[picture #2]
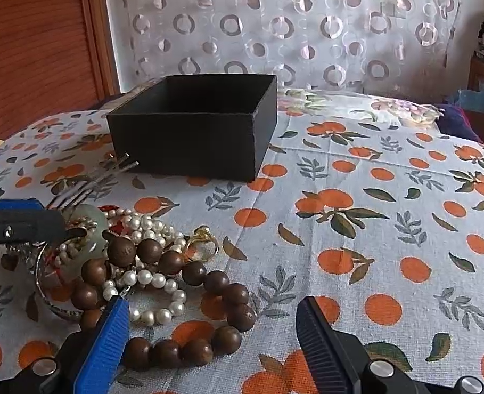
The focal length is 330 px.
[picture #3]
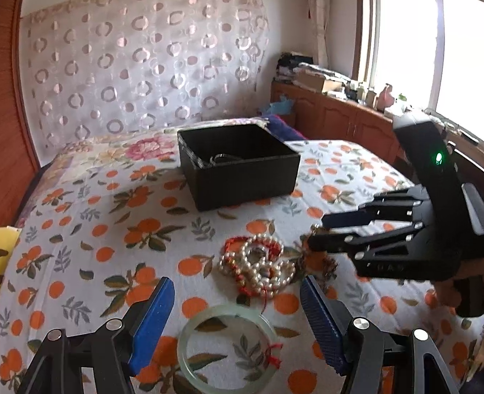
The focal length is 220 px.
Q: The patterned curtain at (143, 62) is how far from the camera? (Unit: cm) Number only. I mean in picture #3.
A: 155.7
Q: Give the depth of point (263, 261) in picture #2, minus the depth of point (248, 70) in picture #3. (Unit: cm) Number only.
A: -176.8
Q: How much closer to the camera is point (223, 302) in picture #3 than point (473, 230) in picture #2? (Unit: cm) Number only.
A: 4.1
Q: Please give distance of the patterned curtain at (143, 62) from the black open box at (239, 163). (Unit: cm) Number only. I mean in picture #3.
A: 195.7
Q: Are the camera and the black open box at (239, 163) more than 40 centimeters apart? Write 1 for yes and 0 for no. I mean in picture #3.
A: 0
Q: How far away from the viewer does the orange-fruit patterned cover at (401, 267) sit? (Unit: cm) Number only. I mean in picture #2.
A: 17.9
